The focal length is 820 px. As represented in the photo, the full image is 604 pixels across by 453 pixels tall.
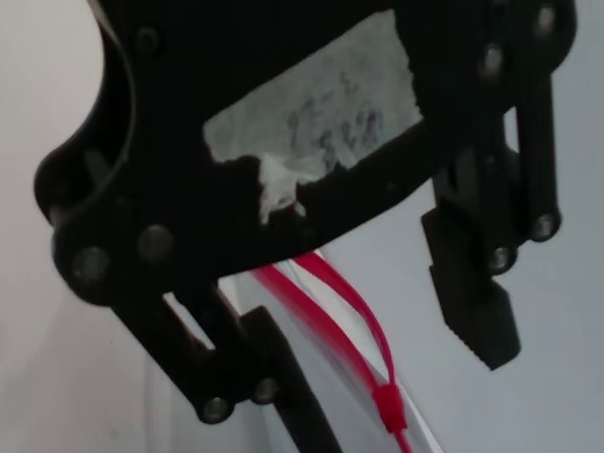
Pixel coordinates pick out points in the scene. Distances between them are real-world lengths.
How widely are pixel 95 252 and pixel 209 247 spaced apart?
0.42 inches

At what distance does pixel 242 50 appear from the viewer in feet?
0.23

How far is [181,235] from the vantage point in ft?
0.25

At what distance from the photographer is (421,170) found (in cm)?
8.4

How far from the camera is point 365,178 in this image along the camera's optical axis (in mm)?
81

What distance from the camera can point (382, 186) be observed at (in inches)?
3.24

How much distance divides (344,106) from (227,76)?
0.039 feet

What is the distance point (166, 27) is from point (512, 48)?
0.113 ft

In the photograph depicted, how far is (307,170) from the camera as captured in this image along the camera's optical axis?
0.08 metres

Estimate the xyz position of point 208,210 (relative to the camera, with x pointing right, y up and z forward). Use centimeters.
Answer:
(-0.9, 0.1, 7.5)

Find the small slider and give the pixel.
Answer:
[390,407]

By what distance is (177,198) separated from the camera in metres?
0.07

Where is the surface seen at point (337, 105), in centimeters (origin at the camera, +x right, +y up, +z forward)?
(0.3, 1.1, 7.6)

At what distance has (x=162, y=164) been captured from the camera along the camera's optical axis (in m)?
0.07
